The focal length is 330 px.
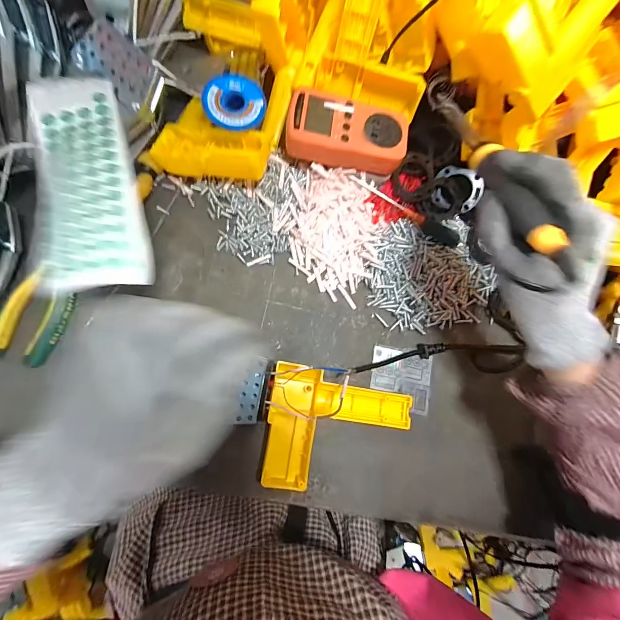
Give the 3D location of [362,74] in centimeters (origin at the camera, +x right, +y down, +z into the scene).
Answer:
(5.8, -25.9, 36.3)

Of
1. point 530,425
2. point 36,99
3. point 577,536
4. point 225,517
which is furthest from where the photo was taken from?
point 225,517

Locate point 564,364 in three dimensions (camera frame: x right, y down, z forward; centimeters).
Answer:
(19.1, 4.1, 24.8)

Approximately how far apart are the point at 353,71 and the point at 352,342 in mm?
299

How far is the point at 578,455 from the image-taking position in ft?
0.88

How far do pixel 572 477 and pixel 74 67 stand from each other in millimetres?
572

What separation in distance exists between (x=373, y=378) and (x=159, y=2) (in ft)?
1.51

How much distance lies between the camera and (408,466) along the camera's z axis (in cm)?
35.6

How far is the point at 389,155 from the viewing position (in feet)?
1.16

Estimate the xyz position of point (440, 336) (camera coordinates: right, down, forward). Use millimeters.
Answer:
(153, 31, 389)

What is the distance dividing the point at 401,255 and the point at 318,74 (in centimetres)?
21.9

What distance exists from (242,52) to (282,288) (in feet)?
0.91

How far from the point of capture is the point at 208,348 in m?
0.18

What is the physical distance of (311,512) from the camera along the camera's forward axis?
442 millimetres

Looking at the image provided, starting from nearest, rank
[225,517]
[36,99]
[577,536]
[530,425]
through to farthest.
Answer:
[36,99] < [577,536] < [530,425] < [225,517]

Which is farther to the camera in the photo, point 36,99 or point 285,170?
point 285,170

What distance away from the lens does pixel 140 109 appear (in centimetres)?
31.3

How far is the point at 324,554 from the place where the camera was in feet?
1.02

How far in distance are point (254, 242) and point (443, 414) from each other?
288mm

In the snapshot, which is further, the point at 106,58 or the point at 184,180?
the point at 184,180

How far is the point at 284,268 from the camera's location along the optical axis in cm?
37.3

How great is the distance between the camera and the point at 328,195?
37.1cm

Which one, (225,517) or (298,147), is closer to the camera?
(298,147)
